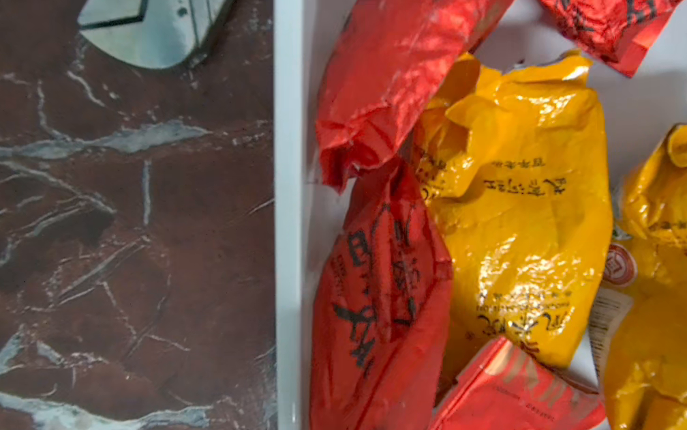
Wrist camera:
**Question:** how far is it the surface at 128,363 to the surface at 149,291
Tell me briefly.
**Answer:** About 2.9 cm.

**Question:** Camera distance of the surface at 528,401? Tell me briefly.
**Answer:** Roughly 14.4 cm.

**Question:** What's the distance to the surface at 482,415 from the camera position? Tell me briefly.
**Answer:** Roughly 13.9 cm.

